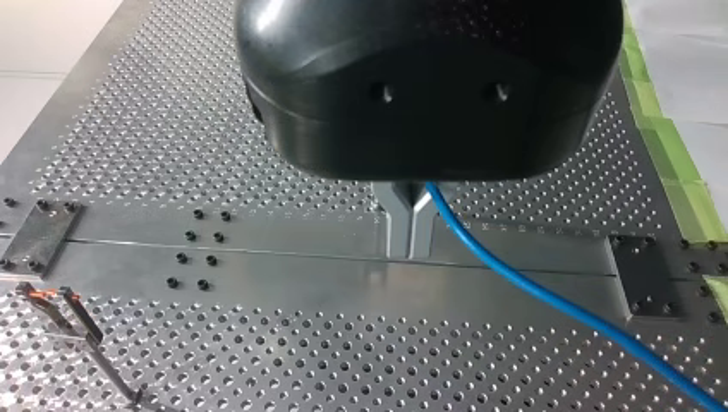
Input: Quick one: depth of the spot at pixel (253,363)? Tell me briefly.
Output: That's 47.2 cm.
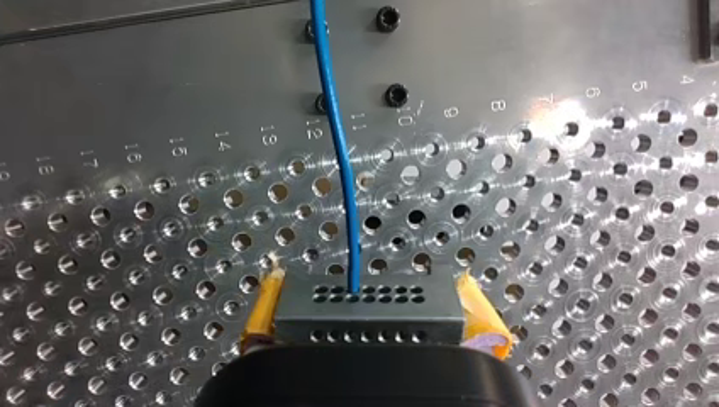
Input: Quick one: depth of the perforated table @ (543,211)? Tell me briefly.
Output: That's 22.8 cm.
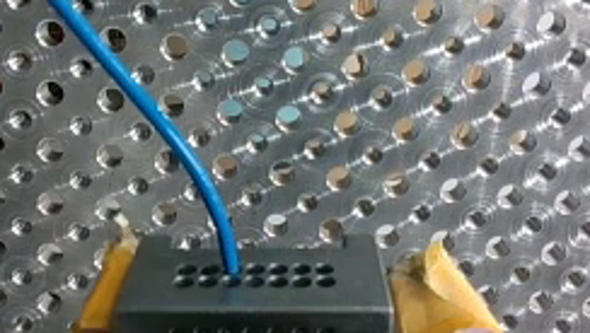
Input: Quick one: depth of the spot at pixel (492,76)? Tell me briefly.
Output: That's 24.3 cm.
